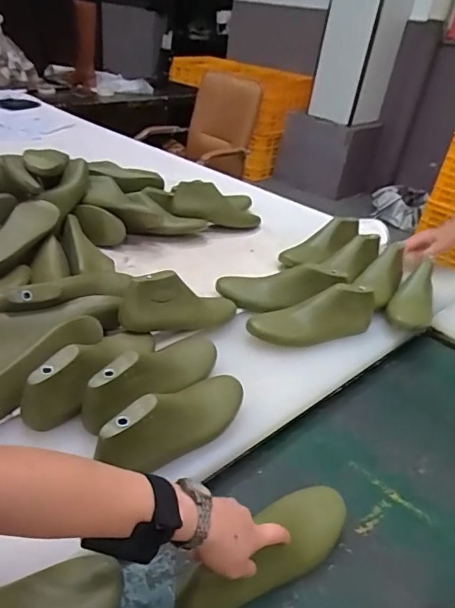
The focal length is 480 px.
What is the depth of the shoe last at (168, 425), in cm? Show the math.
Edge pixels: (94, 458), (241, 384)
True size ≈ 21.3 cm
Apparent size = √((241 − 94)² + (458 − 384)²) = 165 px
Distance = focal length × true size ÷ apparent size = 480 × 21.3 ÷ 165 = 62.0 cm
